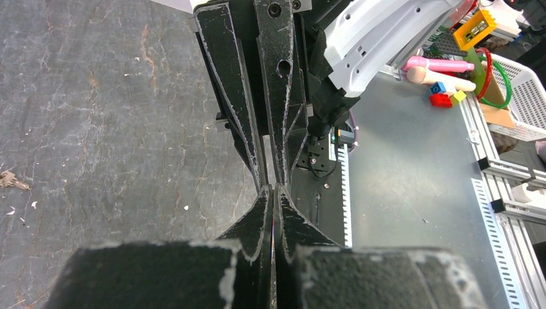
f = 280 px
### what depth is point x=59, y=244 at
37.1 centimetres

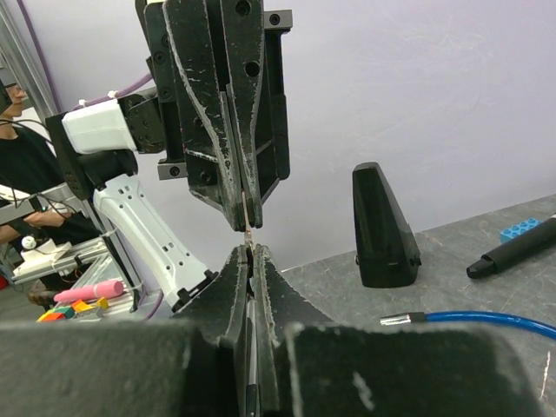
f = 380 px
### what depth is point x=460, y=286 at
58.1 centimetres

